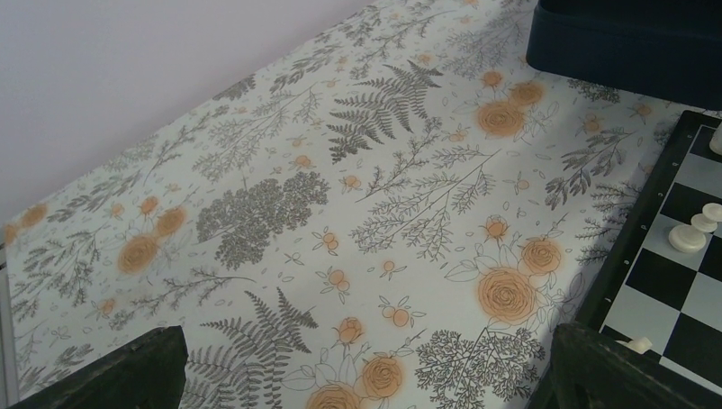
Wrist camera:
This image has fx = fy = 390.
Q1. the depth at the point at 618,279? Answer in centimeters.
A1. I'd estimate 25.4cm.

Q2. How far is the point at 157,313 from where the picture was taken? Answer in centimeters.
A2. It's about 32.5cm away.

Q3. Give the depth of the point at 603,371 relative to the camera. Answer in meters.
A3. Depth: 0.073m.

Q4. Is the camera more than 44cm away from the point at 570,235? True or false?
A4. False

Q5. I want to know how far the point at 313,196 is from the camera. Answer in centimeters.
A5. Around 36.0cm.

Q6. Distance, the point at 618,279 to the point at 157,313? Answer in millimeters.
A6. Around 351mm, point to point.

